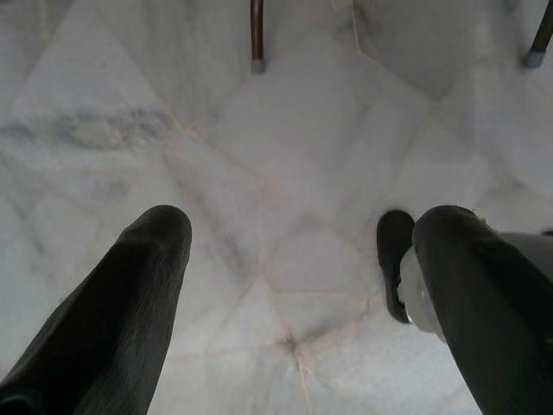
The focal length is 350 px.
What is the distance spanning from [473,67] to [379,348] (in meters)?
0.507

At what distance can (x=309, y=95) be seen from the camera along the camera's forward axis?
0.619m

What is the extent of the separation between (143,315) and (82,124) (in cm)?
73.3

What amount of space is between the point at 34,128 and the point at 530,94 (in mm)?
907

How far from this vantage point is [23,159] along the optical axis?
0.686 meters

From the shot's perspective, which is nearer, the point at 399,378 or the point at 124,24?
the point at 399,378

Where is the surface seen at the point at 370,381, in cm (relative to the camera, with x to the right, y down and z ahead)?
(15.7, 30.5, 59.5)

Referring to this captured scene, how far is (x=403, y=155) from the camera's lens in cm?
59.5

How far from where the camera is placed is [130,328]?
0.062 m

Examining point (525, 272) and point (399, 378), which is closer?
point (525, 272)

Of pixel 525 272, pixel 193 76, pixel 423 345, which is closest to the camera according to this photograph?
pixel 525 272

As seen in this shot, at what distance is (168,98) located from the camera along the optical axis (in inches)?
25.76

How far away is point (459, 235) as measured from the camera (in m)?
0.084

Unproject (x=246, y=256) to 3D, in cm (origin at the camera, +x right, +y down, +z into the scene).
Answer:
(-5.9, 9.2, 62.6)

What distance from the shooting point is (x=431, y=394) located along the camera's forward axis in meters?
0.582

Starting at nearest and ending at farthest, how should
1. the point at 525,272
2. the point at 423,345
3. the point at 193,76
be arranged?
the point at 525,272 → the point at 423,345 → the point at 193,76

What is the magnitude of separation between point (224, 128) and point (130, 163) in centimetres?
18.8

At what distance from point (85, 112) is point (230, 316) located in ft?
1.608

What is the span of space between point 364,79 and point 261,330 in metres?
0.483

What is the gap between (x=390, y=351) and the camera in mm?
591

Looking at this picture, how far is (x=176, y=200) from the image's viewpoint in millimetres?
638

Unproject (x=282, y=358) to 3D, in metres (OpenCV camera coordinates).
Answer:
(0.005, 0.274, 0.619)
